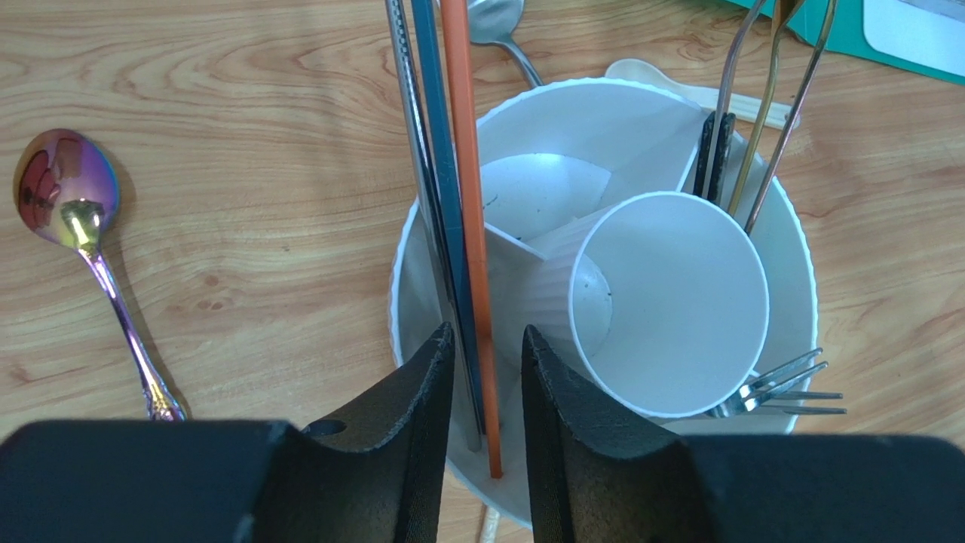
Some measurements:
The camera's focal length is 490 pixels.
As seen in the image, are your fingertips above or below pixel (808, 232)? Below
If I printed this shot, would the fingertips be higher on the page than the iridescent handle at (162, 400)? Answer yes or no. Yes
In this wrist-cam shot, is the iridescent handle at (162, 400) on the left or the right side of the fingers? Left
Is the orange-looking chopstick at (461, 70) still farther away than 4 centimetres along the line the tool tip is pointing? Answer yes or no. No
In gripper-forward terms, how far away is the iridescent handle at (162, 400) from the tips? 0.8 centimetres
